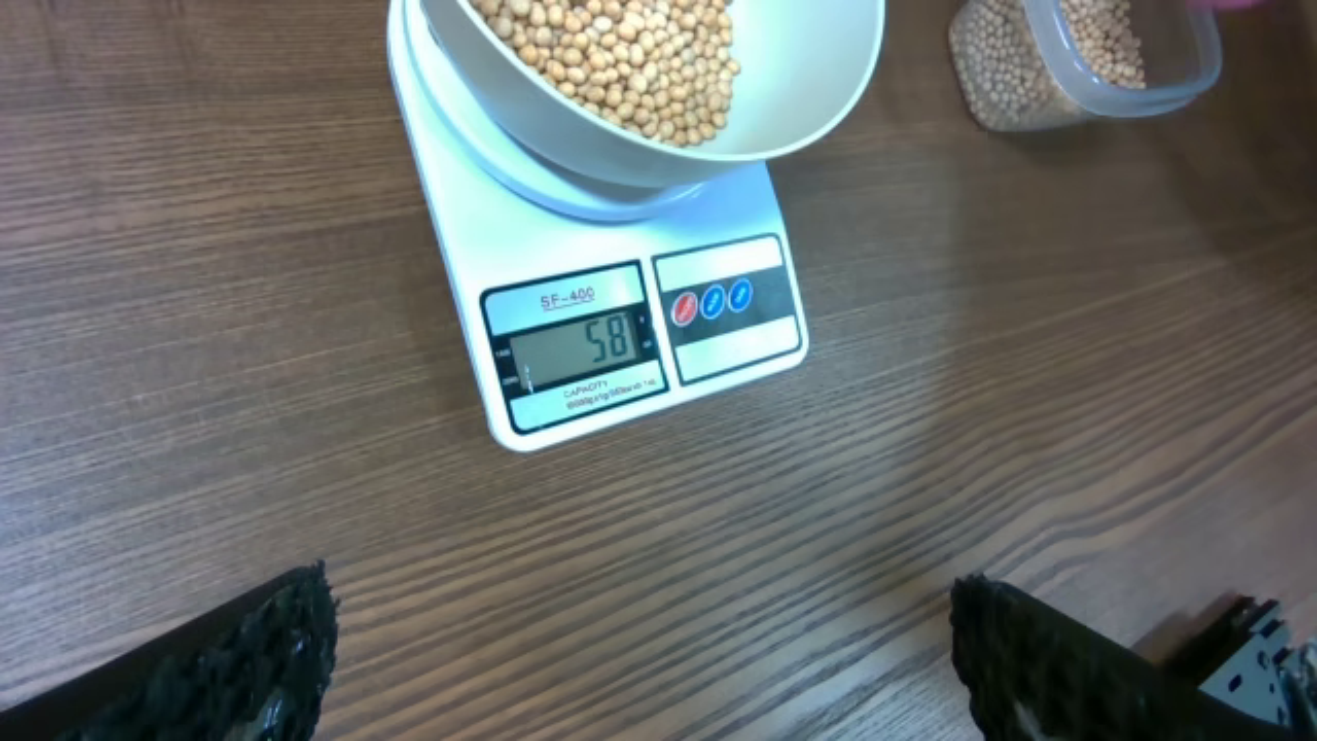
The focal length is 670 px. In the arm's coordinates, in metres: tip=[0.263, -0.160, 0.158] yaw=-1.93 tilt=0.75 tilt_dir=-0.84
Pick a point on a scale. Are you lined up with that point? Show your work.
Scale: at (628, 291)
Where the gripper would land if lowered straight down: (474, 539)
Offset right in the picture ≈ 0.052 m
Offset up in the picture ≈ 0.098 m
Picture right, in the arm's axes = (cos(yaw), sin(yaw)) = (cos(-1.93), sin(-1.93)) = (-0.352, -0.936)
Picture up, in the arm's axes = (-sin(yaw), cos(yaw)) = (0.936, -0.352)
Move = offset right × picture right + offset up × picture up = 0.052 × (-0.352, -0.936) + 0.098 × (0.936, -0.352) = (0.073, -0.083) m
Target = tip + move = (0.263, -0.160) + (0.073, -0.083) = (0.336, -0.243) m
Distance to move = √(0.073² + (-0.083)²) = 0.111 m
Lined up (within 0.02 m)? 0.111 ≥ 0.02, so no
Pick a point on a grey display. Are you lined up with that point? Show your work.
Grey display: at (587, 346)
Where the gripper would land if lowered straight down: (474, 539)
Offset right in the picture ≈ 0.036 m
Offset up in the picture ≈ 0.074 m
Picture right, in the arm's axes = (cos(yaw), sin(yaw)) = (cos(-1.93), sin(-1.93)) = (-0.352, -0.936)
Picture up, in the arm's axes = (-sin(yaw), cos(yaw)) = (0.936, -0.352)
Move = offset right × picture right + offset up × picture up = 0.036 × (-0.352, -0.936) + 0.074 × (0.936, -0.352) = (0.057, -0.060) m
Target = tip + move = (0.263, -0.160) + (0.057, -0.060) = (0.320, -0.220) m
Distance to move = √(0.057² + (-0.060)²) = 0.083 m
Lined up (within 0.02 m)? 0.083 ≥ 0.02, so no
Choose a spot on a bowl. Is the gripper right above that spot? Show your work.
Bowl: at (807, 42)
Where the gripper would land if lowered straight down: (474, 539)
Offset right in the picture ≈ 0.105 m
Offset up in the picture ≈ 0.193 m
Picture right, in the arm's axes = (cos(yaw), sin(yaw)) = (cos(-1.93), sin(-1.93)) = (-0.352, -0.936)
Picture up, in the arm's axes = (-sin(yaw), cos(yaw)) = (0.936, -0.352)
Move = offset right × picture right + offset up × picture up = 0.105 × (-0.352, -0.936) + 0.193 × (0.936, -0.352) = (0.144, -0.166) m
Target = tip + move = (0.263, -0.160) + (0.144, -0.166) = (0.407, -0.326) m
Distance to move = √(0.144² + (-0.166)²) = 0.220 m
Lined up (within 0.02 m)? 0.220 ≥ 0.02, so no
